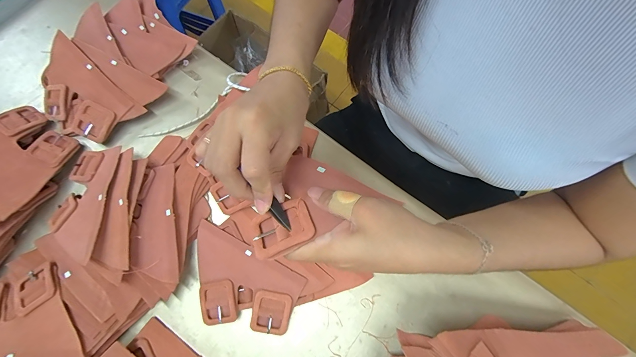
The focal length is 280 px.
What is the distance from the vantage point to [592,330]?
13.07 inches

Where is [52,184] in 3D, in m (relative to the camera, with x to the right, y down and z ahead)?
(-0.370, 0.009, 0.397)

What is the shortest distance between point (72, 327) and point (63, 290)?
47 millimetres

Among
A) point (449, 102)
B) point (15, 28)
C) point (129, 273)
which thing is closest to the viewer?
point (449, 102)

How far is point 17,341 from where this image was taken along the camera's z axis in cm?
32.2

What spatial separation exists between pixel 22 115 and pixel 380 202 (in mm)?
524

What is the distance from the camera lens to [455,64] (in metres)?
0.215

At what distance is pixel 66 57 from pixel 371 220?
0.495 m

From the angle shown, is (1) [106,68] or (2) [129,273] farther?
(1) [106,68]

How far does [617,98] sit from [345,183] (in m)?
0.187

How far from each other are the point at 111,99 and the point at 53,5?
25.8 cm

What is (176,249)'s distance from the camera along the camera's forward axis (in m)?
0.358

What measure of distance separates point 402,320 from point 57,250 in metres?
0.452

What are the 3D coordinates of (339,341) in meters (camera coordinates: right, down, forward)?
(0.028, 0.208, 0.362)

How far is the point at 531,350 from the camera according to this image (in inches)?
11.78

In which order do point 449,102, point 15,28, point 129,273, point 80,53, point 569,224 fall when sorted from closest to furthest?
point 449,102 < point 569,224 < point 129,273 < point 80,53 < point 15,28

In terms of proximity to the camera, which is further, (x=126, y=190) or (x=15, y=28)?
(x=15, y=28)

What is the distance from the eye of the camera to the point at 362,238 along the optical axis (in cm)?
20.9

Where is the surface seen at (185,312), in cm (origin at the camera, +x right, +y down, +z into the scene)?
(-17.2, 17.4, 36.9)

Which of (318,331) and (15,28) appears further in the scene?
(15,28)

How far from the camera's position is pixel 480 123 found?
226 millimetres

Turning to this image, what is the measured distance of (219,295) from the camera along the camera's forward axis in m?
0.359

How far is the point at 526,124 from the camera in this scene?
0.204 meters
